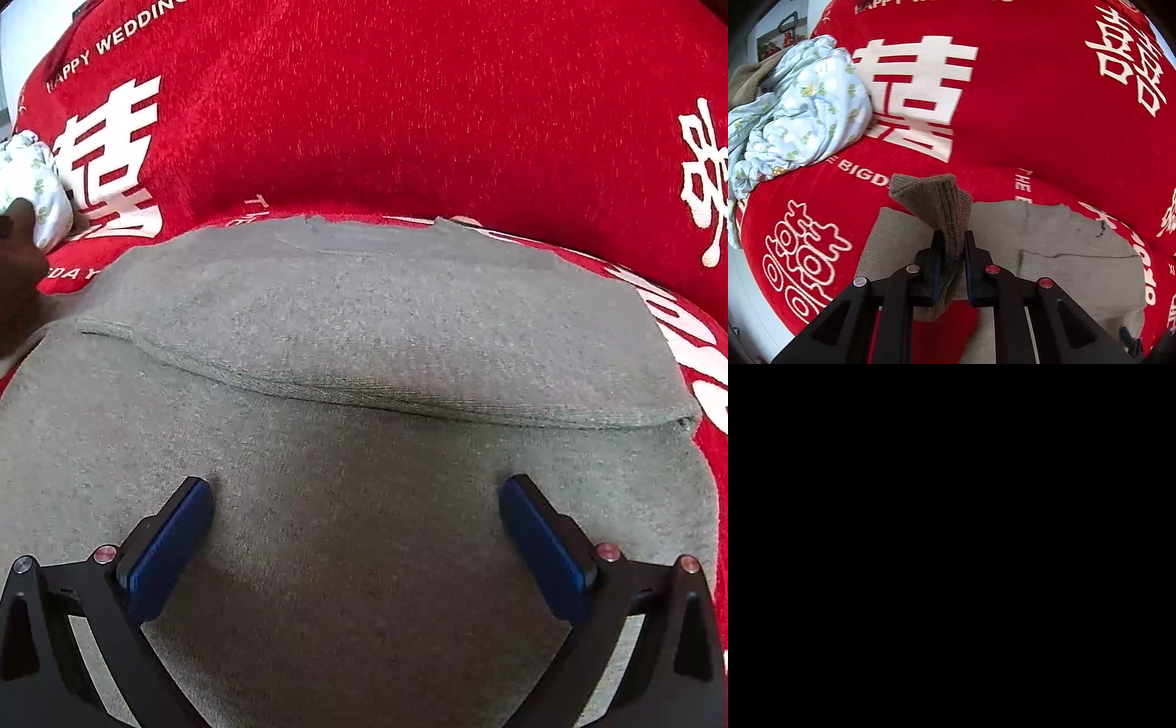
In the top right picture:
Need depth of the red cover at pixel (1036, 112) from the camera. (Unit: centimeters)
26.6
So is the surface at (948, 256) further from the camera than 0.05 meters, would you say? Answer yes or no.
Yes.
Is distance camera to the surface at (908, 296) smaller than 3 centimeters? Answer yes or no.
No.
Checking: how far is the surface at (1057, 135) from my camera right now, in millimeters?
264
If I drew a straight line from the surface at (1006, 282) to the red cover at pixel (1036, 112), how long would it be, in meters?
0.299
